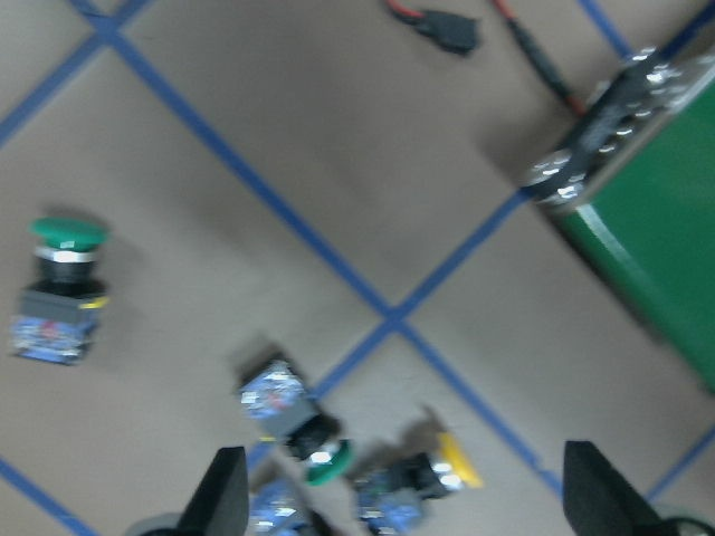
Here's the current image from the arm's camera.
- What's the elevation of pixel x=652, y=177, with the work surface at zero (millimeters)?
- 70 millimetres
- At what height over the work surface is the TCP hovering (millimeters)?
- 182 millimetres
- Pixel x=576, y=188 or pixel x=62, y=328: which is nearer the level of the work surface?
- pixel x=62, y=328
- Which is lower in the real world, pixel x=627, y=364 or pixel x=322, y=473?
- pixel x=627, y=364
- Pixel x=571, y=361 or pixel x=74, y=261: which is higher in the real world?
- pixel x=74, y=261
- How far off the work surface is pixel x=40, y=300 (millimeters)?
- 30 millimetres
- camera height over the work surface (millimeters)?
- 329 millimetres
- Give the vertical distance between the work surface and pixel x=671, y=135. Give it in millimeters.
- 70 millimetres
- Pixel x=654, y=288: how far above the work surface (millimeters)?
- 72 millimetres
